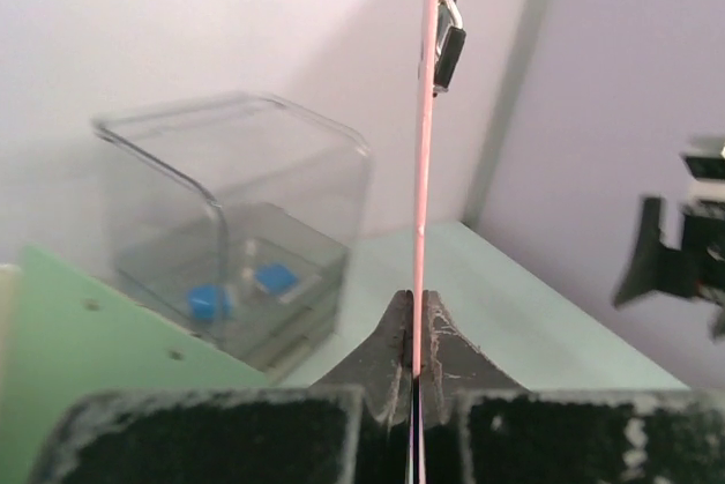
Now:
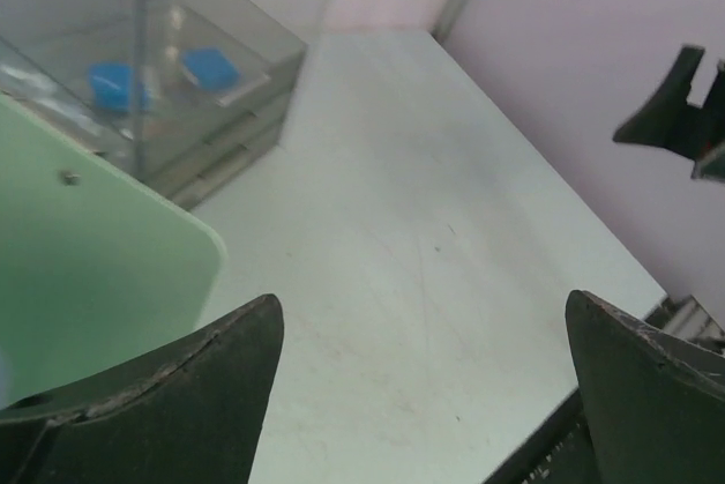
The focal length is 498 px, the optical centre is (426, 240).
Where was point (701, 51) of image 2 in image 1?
[659, 199]
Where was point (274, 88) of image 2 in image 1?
[325, 285]
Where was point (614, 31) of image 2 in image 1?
[614, 190]
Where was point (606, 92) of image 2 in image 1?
[622, 241]
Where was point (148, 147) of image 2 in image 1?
[230, 344]
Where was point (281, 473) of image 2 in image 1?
out of view
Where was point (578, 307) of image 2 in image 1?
on the gripper
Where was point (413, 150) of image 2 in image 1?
[455, 321]
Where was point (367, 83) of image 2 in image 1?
[409, 271]
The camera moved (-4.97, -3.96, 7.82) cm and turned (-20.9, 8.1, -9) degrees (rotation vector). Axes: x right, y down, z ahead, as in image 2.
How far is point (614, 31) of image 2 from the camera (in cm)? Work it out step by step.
Match in image 1: (614, 190)
Lens distortion: small
Corrected for the turn = (614, 190) rotated by (20.9, -8.1, 9) degrees = (571, 26)
Disparity in x = 571 - 614 = -43 px
Pixels from centre = 571 - 426 = 145 px
Depth = (focal length · move right - pixels from centre · move ahead) / disparity = (498 · (-4.97) - 145 · 7.82) / (-43) = (-2475.06 - 1133.9) / (-43) = -3608.96 / (-43) = 83.9 cm
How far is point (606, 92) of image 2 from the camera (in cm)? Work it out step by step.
Match in image 1: (622, 241)
Lens distortion: small
Corrected for the turn = (622, 241) rotated by (20.9, -8.1, 9) degrees = (565, 83)
Disparity in x = 565 - 606 = -41 px
Pixels from centre = 565 - 426 = 139 px
Depth = (focal length · move right - pixels from centre · move ahead) / disparity = (498 · (-4.97) - 139 · 7.82) / (-41) = (-2475.06 - 1086.98) / (-41) = -3562.04 / (-41) = 86.9 cm
